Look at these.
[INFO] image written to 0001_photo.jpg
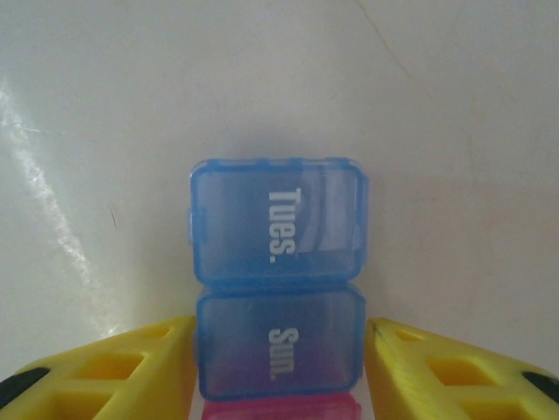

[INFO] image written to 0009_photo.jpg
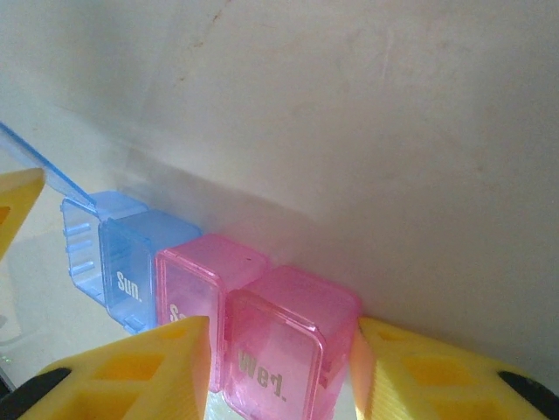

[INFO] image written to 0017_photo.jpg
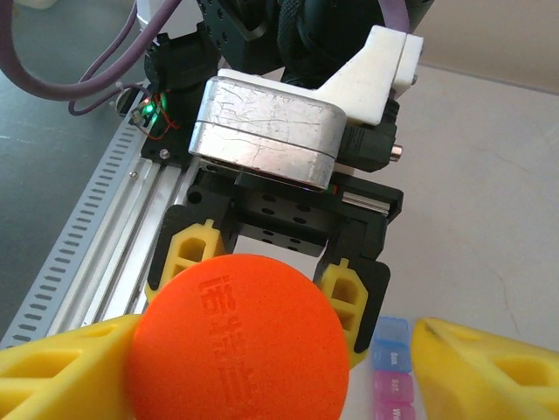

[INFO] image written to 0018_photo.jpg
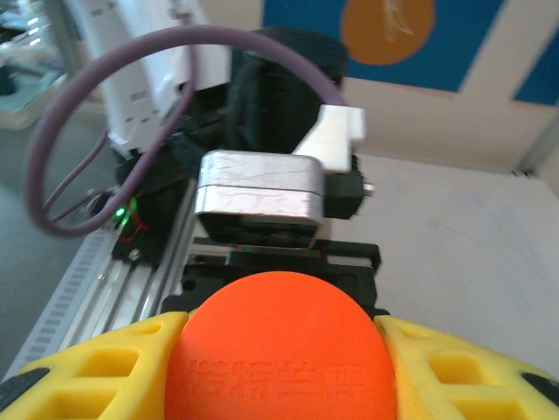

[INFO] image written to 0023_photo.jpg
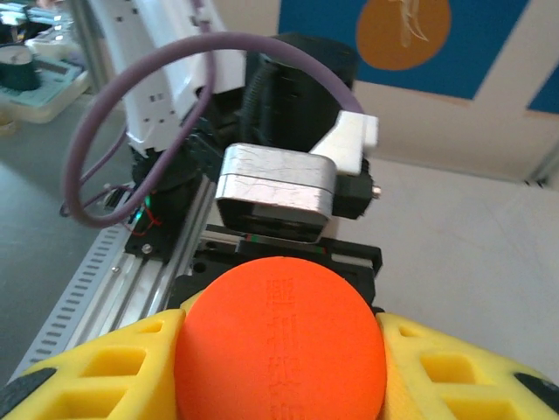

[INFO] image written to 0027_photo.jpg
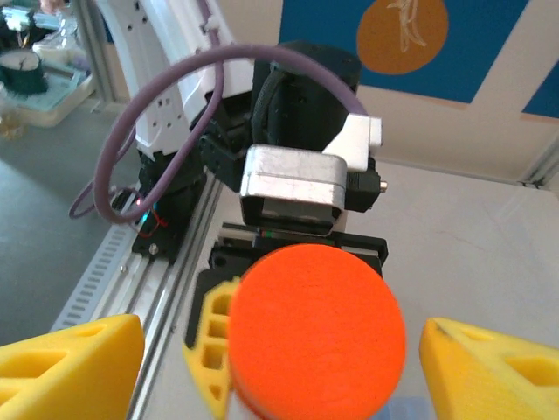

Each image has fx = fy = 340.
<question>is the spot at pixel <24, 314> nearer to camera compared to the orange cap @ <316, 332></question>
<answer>No.</answer>
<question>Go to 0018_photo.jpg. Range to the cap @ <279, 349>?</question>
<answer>7.0 cm.</answer>
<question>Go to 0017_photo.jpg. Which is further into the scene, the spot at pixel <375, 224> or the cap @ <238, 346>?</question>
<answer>The spot at pixel <375, 224>.</answer>
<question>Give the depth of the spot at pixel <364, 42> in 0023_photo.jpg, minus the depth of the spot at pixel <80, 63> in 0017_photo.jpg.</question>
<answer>8.7 cm.</answer>
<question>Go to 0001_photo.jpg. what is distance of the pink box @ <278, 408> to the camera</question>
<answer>8.7 cm.</answer>
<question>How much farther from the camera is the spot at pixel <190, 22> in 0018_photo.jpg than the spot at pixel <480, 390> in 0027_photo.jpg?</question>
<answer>18.7 cm.</answer>
